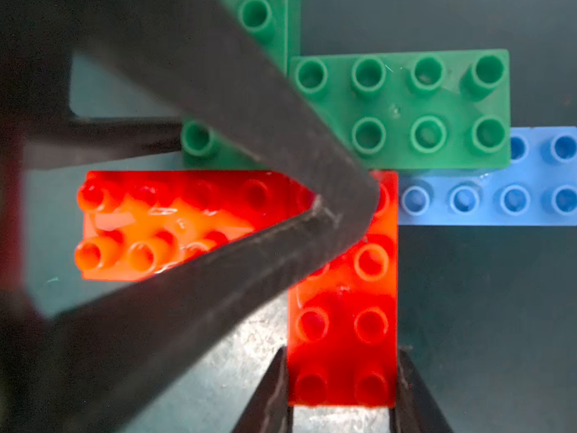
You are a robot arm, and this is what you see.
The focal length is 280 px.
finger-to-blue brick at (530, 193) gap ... 9.0 cm
